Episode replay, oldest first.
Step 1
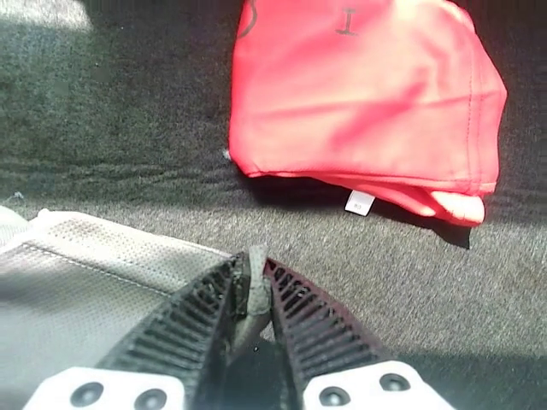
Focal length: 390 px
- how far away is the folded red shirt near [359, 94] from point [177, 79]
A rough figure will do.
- approx. 11 centimeters
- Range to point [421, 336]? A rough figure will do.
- approx. 24 centimeters
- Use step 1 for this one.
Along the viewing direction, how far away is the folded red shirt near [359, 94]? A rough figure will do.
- approx. 22 centimeters
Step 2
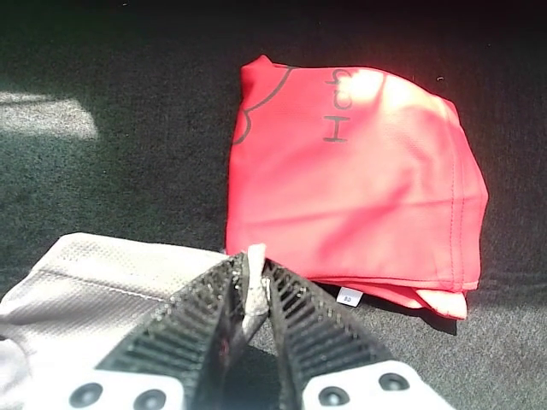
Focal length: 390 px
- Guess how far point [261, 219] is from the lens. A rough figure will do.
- approx. 23 centimeters
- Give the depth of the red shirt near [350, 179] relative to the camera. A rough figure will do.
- approx. 24 centimeters
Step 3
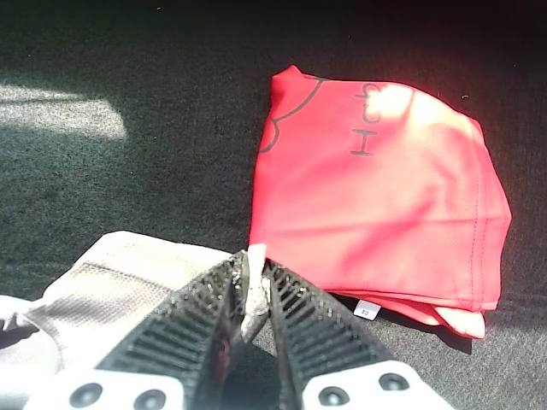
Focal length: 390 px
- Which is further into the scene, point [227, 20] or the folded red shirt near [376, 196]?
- point [227, 20]
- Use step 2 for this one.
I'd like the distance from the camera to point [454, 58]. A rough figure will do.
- approx. 30 centimeters
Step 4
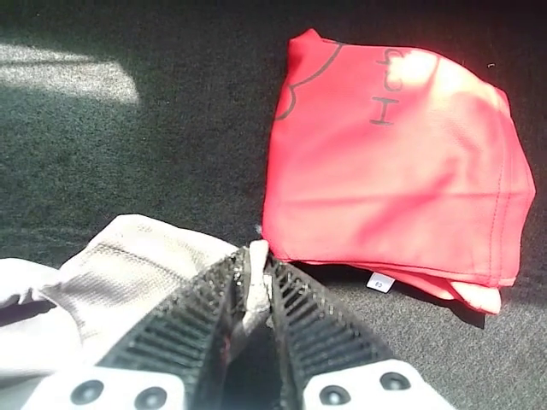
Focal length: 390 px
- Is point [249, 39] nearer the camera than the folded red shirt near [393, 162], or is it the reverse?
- the folded red shirt near [393, 162]
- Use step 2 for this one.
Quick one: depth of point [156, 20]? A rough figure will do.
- approx. 28 centimeters
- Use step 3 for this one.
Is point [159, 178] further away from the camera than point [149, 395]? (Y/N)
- Y
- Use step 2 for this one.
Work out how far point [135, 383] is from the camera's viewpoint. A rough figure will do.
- approx. 7 centimeters
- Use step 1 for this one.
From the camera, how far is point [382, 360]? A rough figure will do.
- approx. 9 centimeters
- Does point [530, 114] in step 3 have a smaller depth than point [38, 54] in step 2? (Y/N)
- N
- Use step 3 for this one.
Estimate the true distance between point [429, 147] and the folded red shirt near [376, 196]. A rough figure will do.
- approx. 5 centimeters
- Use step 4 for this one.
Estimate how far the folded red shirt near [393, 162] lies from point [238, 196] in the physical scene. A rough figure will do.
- approx. 10 centimeters
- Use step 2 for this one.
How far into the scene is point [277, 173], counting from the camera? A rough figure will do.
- approx. 24 centimeters
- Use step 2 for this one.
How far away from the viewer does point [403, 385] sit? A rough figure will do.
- approx. 8 centimeters
